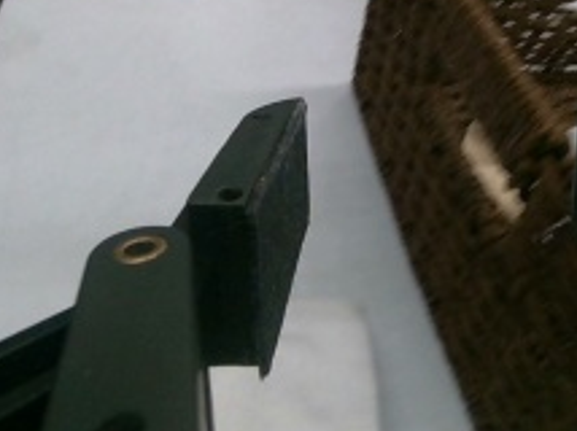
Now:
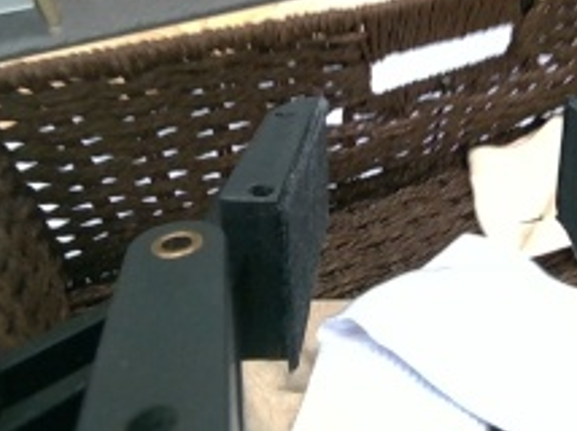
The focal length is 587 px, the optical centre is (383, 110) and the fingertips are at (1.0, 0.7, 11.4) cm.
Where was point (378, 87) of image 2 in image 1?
out of view
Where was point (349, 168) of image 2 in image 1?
[568, 53]
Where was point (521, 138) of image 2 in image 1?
out of view
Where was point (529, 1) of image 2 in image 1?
out of view
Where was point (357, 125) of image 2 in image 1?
out of view
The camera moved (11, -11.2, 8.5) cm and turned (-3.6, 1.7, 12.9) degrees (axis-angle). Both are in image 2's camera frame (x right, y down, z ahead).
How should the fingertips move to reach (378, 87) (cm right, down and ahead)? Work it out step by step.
Same point in image 1: out of view, so can't triangulate
Depth by eye ~ 27.4 cm
Right of the camera = (x - centre x) * depth / focal length = (378 - 383) * 27.4 / 587 = -0.2 cm
Down from the camera = (y - centre y) * depth / focal length = (87 - 110) * 27.4 / 587 = -1.1 cm
Offset = (right, down, depth) - fingertips = (-0.2, -1.1, 27.4) - (1.0, 0.7, 11.4) = (-1.2, -1.8, 16.0) cm
Between the fingers? no
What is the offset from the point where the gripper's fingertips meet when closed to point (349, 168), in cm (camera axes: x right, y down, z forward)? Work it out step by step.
Same point in image 1: (568, 53)
Lens distortion: small
With the camera's turn undone = (568, 53) rotated by (3.6, -1.7, -12.9) degrees = (529, -22)
Parallax in y = -22 - 168 = -190 px
Pixels from centre = -22 - 110 = -132 px
Depth = (focal length * move down - pixels from centre * move ahead) / parallax = (587 * (-11.2) - (-132) * 8.5) / (-190) = (-6574.4 - (-1122)) / (-190) = -5452.4 / (-190) = 28.7 cm
Right of the camera = (x - centre x) * depth / focal length = (349 - 383) * 28.7 / 587 = -1.7 cm
Down from the camera = (y - centre y) * depth / focal length = (168 - 110) * 28.7 / 587 = 2.8 cm
Offset = (right, down, depth) - fingertips = (-1.7, 2.8, 28.7) - (1.0, 0.7, 11.4) = (-2.7, 2.1, 17.3) cm
Between the fingers? no
